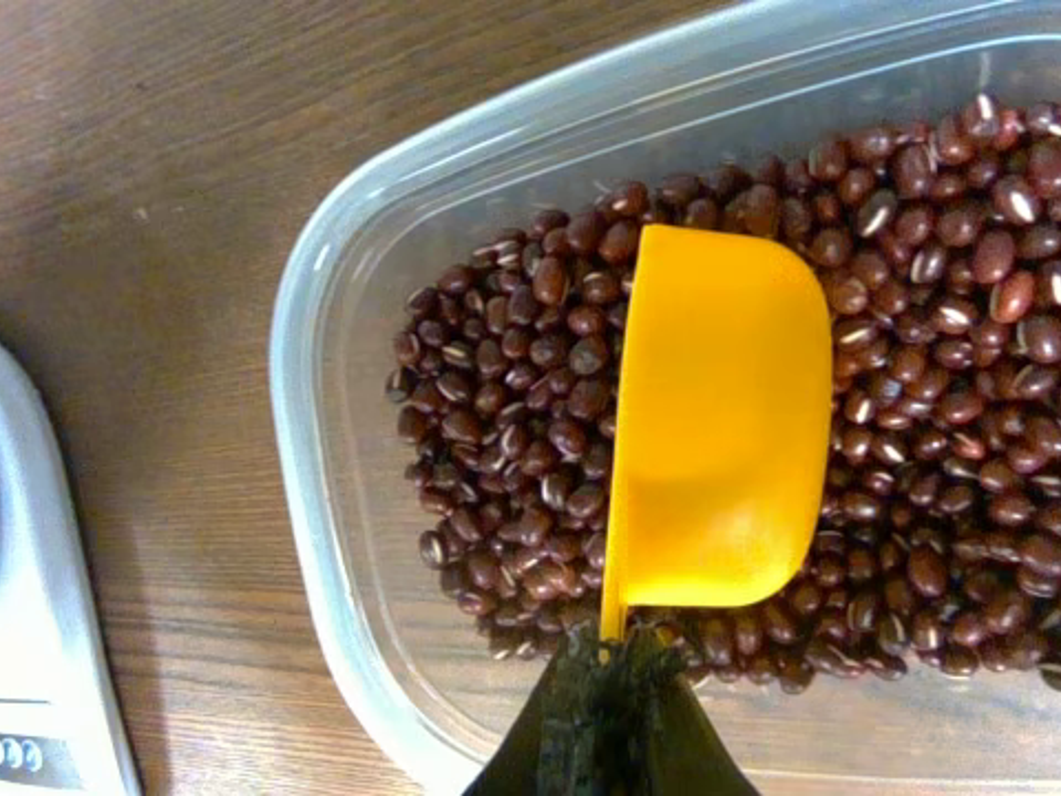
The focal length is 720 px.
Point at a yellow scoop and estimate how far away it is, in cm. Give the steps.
Pixel: (728, 374)
Edges: (708, 604), (738, 235)
Span in pixels = √((738 - 708)² + (604 - 235)²) = 370 px
Physical span ≈ 5.5 cm
Distance = focal length · physical span / span in pixels = 720 · 5.5 / 370 = 10.7 cm
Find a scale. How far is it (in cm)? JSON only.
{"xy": [20, 719], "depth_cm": 27.5}
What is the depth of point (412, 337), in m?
0.144
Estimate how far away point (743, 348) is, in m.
0.099
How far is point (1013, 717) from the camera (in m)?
0.156
